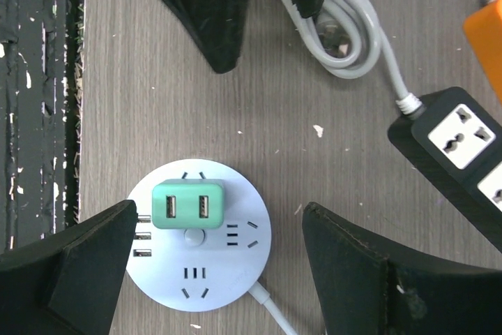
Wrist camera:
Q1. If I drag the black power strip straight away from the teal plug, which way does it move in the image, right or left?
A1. Right.

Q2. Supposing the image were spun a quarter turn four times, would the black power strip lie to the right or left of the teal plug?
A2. Right.

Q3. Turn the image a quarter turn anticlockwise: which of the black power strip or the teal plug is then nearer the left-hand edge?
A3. The black power strip.

